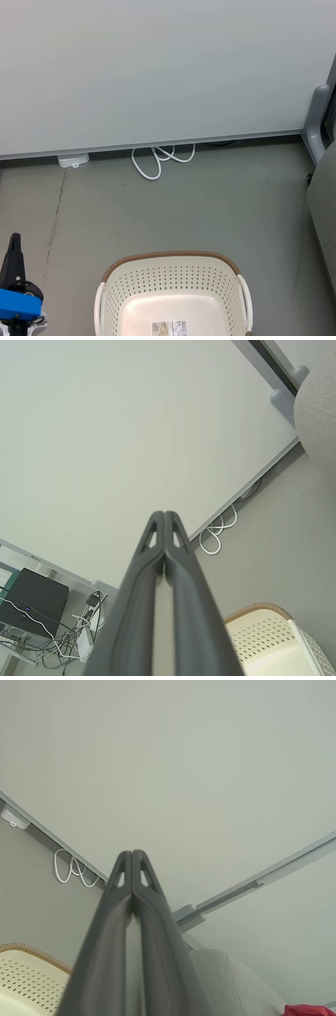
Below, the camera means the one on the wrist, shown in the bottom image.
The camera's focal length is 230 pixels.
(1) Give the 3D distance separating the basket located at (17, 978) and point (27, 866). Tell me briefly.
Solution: Roughly 34.2 cm.
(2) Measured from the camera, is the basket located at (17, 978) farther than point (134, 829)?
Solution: No.
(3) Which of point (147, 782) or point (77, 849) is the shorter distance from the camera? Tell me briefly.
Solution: I'd say point (147, 782).
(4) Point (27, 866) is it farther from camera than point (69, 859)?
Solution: No.
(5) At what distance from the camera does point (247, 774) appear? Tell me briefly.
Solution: About 67.4 cm from the camera.
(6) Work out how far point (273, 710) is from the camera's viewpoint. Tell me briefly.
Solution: Its depth is about 58.8 cm.
